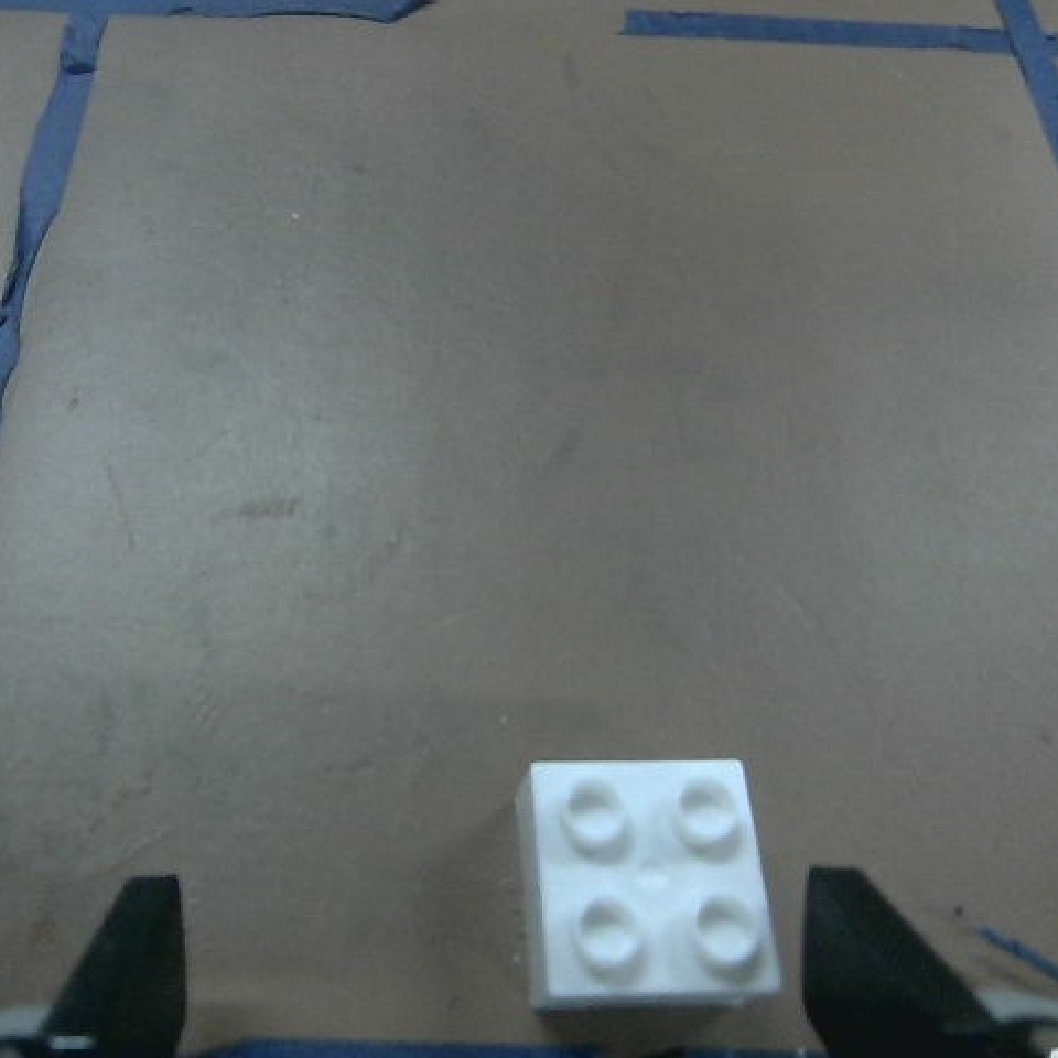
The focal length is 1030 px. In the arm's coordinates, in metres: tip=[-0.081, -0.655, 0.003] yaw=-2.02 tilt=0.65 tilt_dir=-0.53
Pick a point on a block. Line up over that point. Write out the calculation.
Block: at (640, 854)
Going straight down, the gripper lands at: (485, 901)
Offset right in the image ≈ 0.020 m
Offset up in the image ≈ 0.002 m
Image right, in the arm's axes = (cos(yaw), sin(yaw)) = (cos(-2.02), sin(-2.02)) = (-0.434, -0.901)
Image up, in the arm's axes = (-sin(yaw), cos(yaw)) = (0.901, -0.434)
Move = offset right × image right + offset up × image up = 0.020 × (-0.434, -0.901) + 0.002 × (0.901, -0.434) = (-0.007, -0.019) m
Target = tip + move = (-0.081, -0.655) + (-0.007, -0.019) = (-0.088, -0.674) m
Length of the move = √((-0.007)² + (-0.019)²) = 0.02025 m
Lined up to begin with (within 0.02 m)? 0.02025 ≥ 0.02, so no
